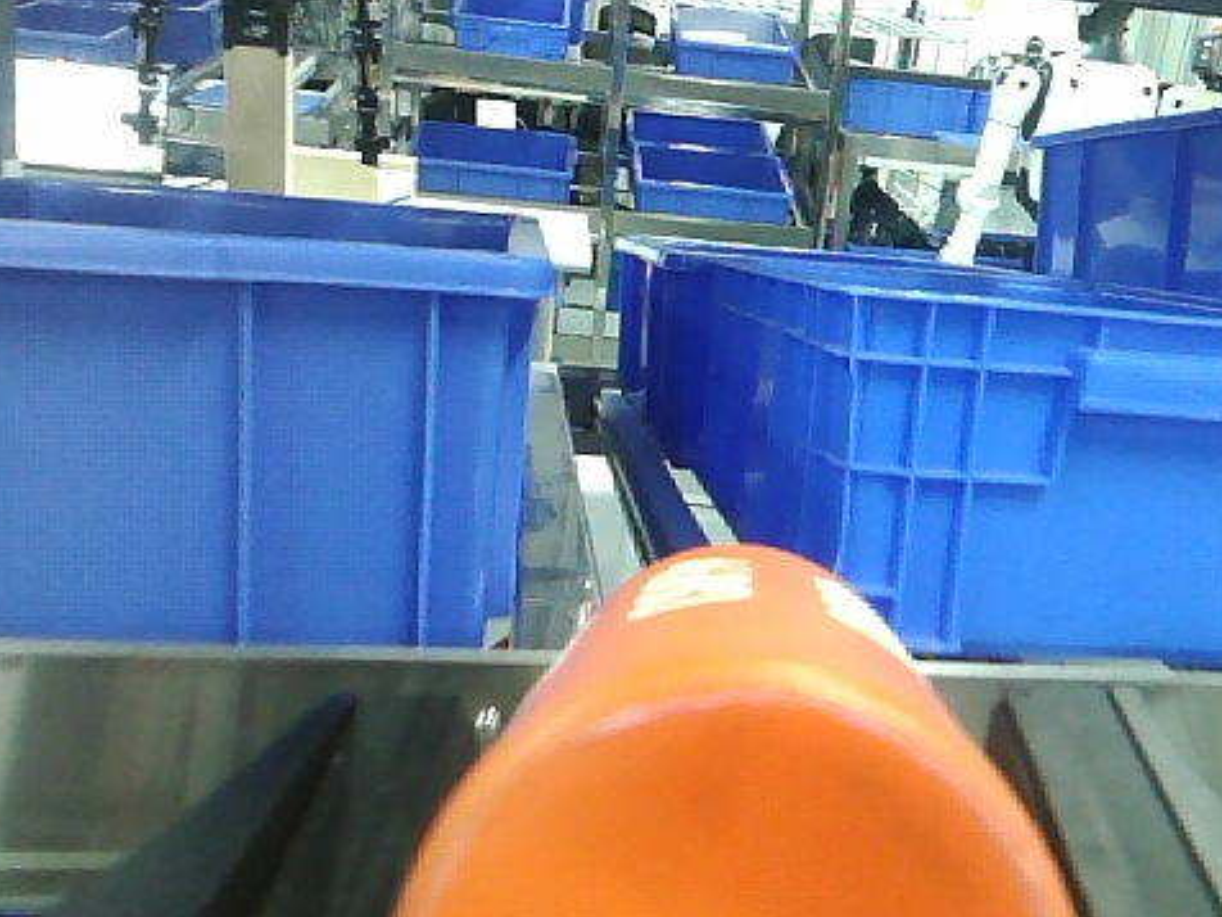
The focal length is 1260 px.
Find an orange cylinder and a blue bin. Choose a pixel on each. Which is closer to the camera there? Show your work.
Orange cylinder: at (735, 859), depth ≈ 8.2 cm
Blue bin: at (216, 417), depth ≈ 43.7 cm
Compare the depths: 8.2 < 43.7
Closer: orange cylinder
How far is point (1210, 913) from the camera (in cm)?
8.3
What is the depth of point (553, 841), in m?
0.08
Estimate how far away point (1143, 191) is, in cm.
123.7
